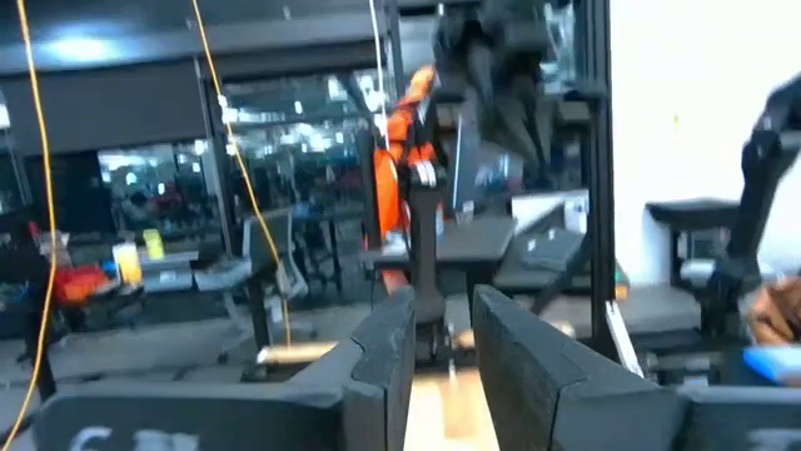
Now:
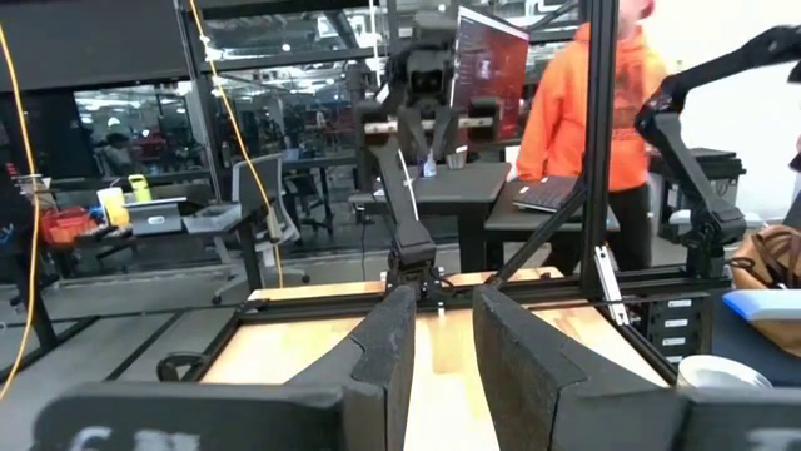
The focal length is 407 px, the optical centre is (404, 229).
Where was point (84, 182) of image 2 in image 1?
[100, 238]
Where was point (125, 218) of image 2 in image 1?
[138, 275]
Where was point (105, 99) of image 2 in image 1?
[126, 157]
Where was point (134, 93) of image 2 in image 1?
[153, 152]
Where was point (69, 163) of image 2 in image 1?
[87, 220]
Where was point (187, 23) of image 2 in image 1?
[207, 89]
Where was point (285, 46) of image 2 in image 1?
[298, 108]
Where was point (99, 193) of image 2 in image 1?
[114, 251]
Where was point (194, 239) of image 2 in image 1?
[204, 295]
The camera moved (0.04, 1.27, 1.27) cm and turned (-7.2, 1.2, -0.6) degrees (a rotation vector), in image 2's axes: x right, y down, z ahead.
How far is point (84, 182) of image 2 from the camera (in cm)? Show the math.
In image 1: (100, 238)
Lens distortion: small
With the camera's turn undone = (100, 238) rotated by (7.2, -1.2, 0.6) degrees = (85, 183)
Disparity in x = 85 - 84 = 1 px, too small to triangulate
Depth by eye ~ 334.6 cm
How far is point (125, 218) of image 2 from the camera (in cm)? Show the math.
In image 1: (138, 275)
Lens distortion: small
With the camera's turn undone = (138, 275) rotated by (7.2, -1.2, 0.6) degrees = (127, 221)
Disparity in y = 221 - 218 = 3 px, too small to triangulate
Depth by eye ~ 204.5 cm
